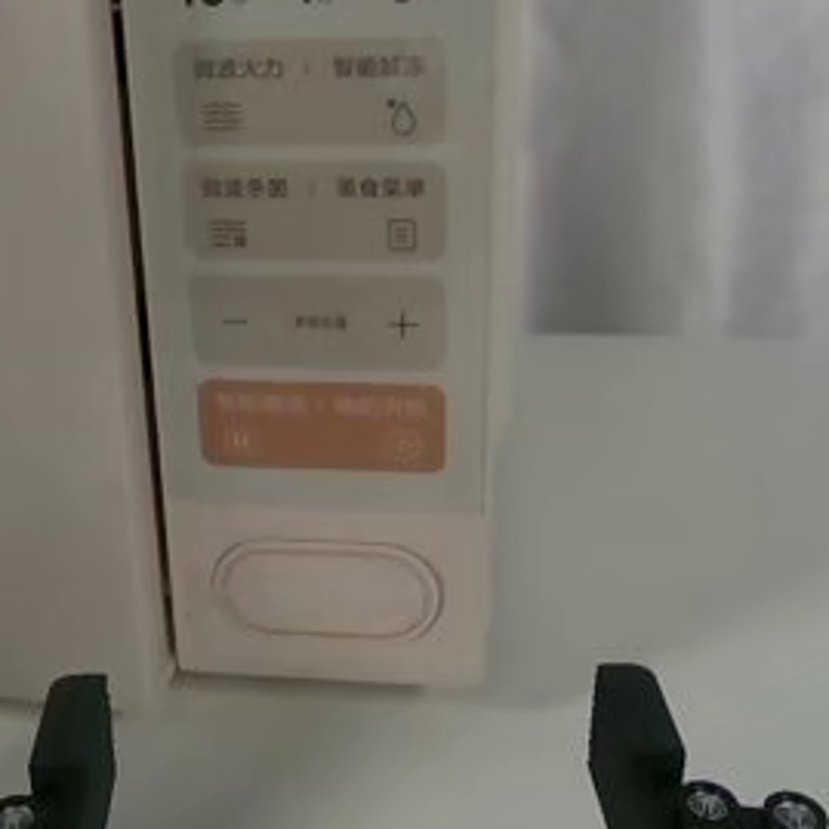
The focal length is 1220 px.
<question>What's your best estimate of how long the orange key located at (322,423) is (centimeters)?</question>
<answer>5.8 cm</answer>
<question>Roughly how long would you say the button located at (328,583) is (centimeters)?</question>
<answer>5.8 cm</answer>
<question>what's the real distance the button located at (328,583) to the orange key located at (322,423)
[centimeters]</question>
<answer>4.5 cm</answer>
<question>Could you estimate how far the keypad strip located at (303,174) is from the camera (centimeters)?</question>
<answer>26.8 cm</answer>
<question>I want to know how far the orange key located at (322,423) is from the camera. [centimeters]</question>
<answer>29.0 cm</answer>
